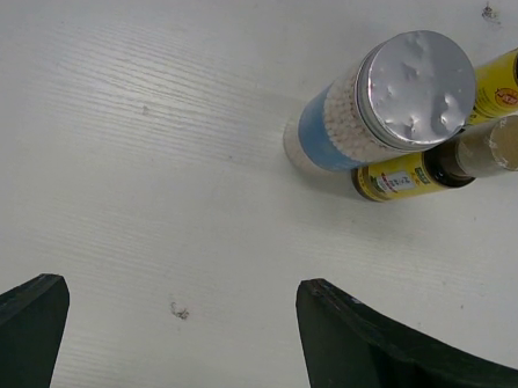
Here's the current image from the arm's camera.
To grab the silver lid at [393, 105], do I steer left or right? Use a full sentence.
To bring the tool in line with the silver lid at [393, 105], nudge it right.
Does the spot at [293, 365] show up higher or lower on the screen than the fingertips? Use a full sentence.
In the camera image, the spot at [293, 365] appears lower than the fingertips.
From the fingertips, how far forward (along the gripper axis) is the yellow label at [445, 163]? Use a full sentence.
The fingertips would draw even with the yellow label at [445, 163] after a forward move of 108 mm.
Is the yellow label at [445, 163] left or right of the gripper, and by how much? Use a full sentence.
The arm's lateral step to align the jaws with the yellow label at [445, 163] is 143 mm to the right.
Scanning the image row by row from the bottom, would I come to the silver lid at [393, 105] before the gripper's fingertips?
No.
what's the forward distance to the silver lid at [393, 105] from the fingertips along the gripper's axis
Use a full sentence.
Ignoring sideways offset, the silver lid at [393, 105] is ahead of the fingertips along the gripper's axis by 102 mm.
